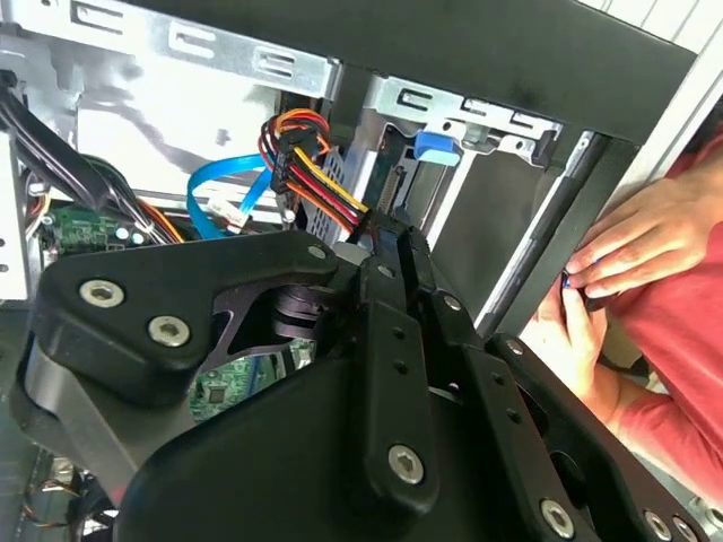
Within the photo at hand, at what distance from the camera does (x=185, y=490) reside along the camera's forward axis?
5.6 cm

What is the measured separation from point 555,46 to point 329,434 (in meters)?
0.14

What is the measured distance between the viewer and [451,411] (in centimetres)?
9.1

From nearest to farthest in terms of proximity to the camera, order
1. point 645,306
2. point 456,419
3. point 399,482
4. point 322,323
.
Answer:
point 399,482
point 456,419
point 322,323
point 645,306

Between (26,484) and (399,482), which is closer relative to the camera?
(399,482)

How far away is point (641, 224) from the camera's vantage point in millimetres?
423

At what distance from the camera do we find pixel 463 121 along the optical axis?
16.9 cm

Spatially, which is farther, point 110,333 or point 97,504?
point 97,504

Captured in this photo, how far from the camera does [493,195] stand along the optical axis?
0.25 meters

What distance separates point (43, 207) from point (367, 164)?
205 mm

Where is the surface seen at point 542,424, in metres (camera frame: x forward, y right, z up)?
(0.105, 0.043, -0.037)

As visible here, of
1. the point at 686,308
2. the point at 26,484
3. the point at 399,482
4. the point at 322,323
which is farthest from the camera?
the point at 686,308

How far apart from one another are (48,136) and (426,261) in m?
0.14

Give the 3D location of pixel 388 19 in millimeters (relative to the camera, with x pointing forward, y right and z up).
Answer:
(126, 8, 70)

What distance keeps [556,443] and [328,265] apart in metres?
0.07

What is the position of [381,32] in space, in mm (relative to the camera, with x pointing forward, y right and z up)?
(128, 6, 68)

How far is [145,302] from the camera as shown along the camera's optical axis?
0.07 m

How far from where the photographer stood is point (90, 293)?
71mm

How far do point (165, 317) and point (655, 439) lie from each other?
77.7cm

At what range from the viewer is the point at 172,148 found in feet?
0.98

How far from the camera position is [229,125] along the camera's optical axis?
301mm

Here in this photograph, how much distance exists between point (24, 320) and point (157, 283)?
12.64 inches

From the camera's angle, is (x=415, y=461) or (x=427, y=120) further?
(x=427, y=120)
